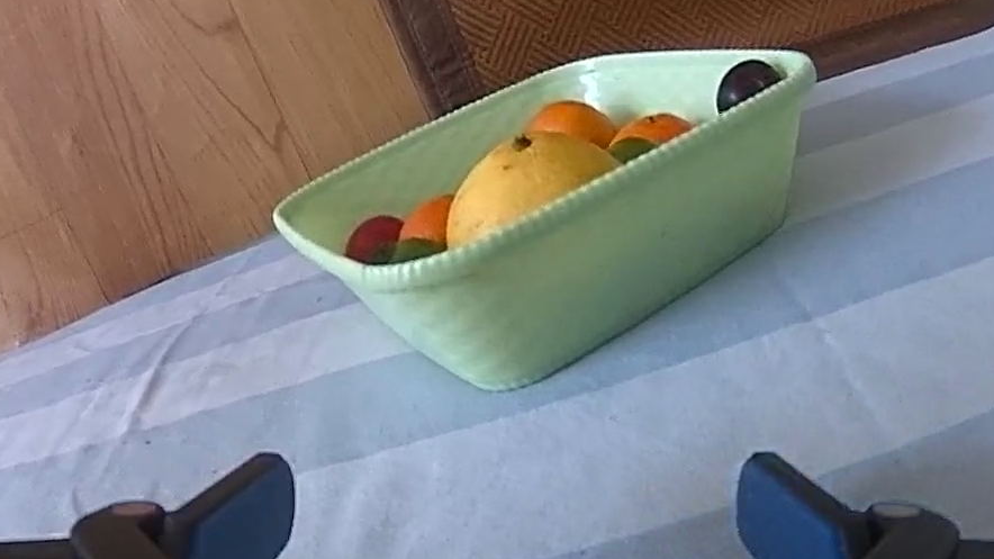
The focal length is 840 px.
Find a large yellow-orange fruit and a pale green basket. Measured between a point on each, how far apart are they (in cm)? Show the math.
Large yellow-orange fruit: pixel (521, 172), depth ≈ 24.8 cm
Pale green basket: pixel (508, 309), depth ≈ 23.2 cm
Gap in the image plane ≈ 4.0 cm
Depth gap = 24.8 − 23.2 = 1.6 cm
Distance = √(gap in the image plane² + depth gap²) = √(4.0² + 1.6²) = 4.3 cm
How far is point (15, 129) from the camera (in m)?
0.518
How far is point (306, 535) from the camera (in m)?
0.222
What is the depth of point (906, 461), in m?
0.168
